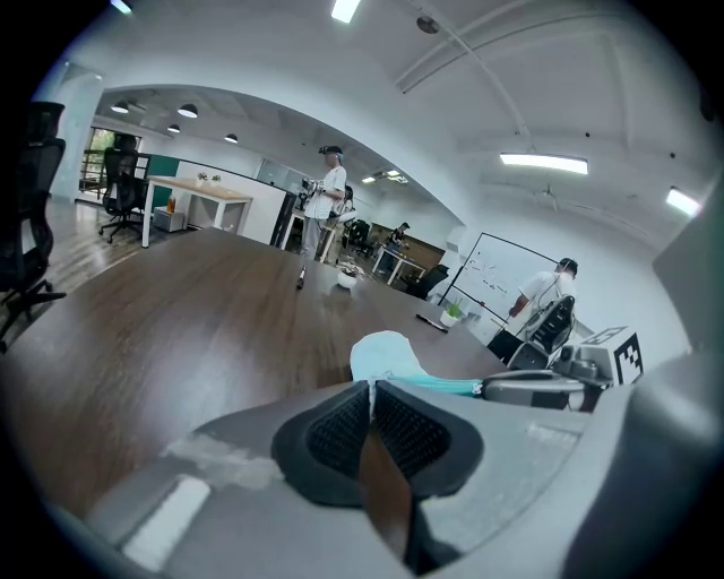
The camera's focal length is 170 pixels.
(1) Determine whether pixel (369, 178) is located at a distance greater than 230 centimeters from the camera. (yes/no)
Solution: Yes
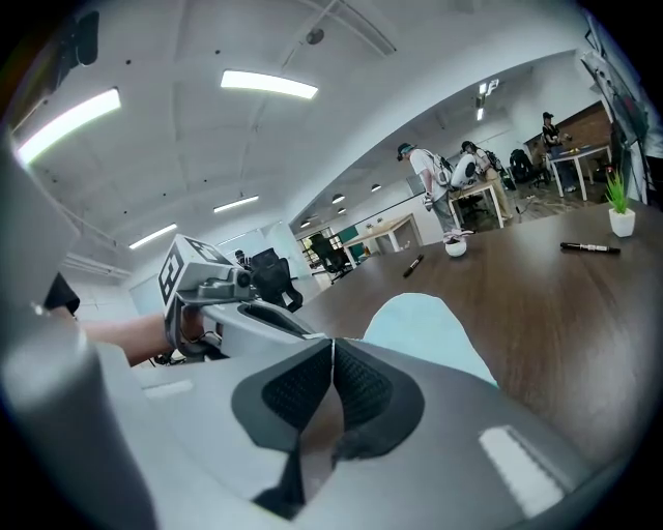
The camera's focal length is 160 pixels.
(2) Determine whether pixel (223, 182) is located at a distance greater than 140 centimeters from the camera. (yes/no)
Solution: Yes
